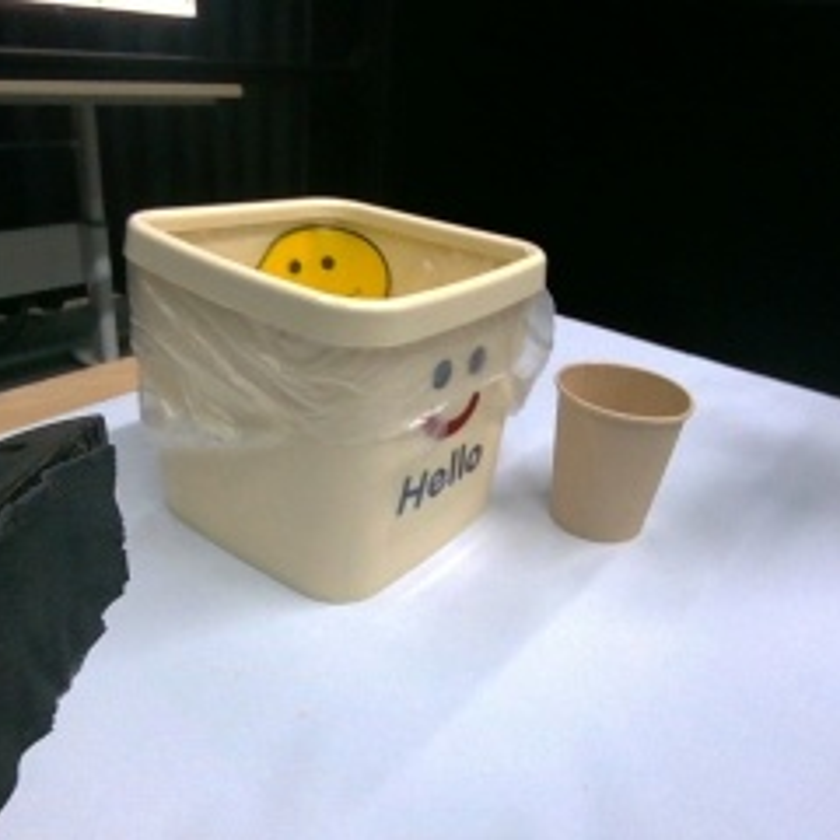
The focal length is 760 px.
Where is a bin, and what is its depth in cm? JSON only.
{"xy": [334, 411], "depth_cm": 30.4}
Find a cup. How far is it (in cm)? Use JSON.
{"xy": [621, 453], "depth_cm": 38.5}
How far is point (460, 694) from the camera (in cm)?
31.0
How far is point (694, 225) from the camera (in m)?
0.983
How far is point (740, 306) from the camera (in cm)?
96.8
